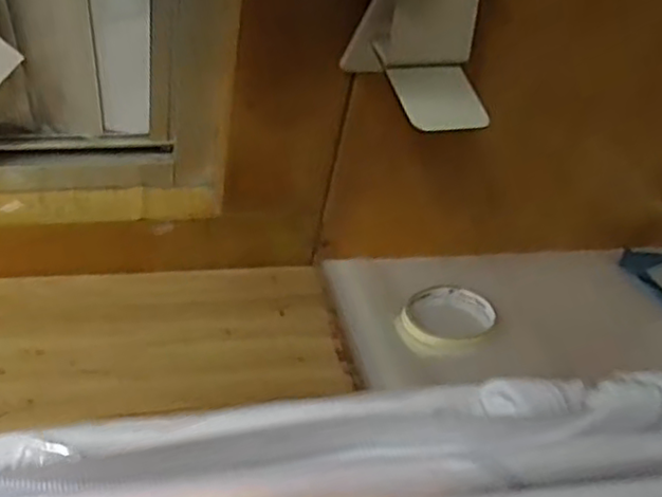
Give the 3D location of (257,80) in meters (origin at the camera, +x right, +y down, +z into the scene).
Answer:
(-0.064, -0.139, 0.596)

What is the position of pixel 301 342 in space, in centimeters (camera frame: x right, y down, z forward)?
(-2.9, 8.8, 66.0)

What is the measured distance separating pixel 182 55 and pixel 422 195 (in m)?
0.27

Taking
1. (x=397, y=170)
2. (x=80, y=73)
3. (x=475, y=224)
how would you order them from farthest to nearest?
(x=475, y=224) → (x=397, y=170) → (x=80, y=73)

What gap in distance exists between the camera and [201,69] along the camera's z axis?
2.070 feet

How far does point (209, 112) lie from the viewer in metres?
0.66

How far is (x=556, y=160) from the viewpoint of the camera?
0.76 metres

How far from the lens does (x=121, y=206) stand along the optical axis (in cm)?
66.2

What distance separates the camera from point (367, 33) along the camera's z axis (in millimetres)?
563

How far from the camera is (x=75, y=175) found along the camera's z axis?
668mm

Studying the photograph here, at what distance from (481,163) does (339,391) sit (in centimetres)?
25.1

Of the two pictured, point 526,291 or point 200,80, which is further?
point 526,291

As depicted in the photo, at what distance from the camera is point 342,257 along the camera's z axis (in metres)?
0.76

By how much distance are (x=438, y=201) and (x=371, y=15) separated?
0.749 ft

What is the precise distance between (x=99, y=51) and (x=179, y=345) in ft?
0.89

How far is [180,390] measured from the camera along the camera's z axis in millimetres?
590

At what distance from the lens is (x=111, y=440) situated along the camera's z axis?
0.598ft

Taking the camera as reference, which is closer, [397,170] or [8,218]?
[8,218]

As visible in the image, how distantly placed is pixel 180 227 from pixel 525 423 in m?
0.50

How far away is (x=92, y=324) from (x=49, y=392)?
0.08 metres

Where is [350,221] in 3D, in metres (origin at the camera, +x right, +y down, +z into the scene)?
(0.016, -0.026, 0.727)

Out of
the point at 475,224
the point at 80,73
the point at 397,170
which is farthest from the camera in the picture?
the point at 475,224
